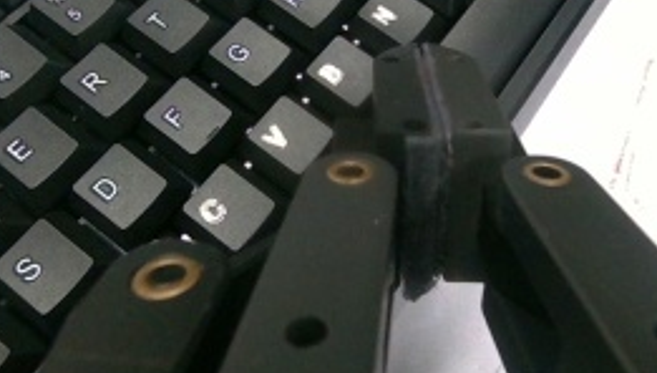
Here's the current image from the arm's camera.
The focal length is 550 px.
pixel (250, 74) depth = 12 centimetres
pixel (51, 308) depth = 10 centimetres
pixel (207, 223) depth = 11 centimetres
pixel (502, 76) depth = 12 centimetres
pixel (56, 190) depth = 11 centimetres
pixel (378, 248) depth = 7 centimetres
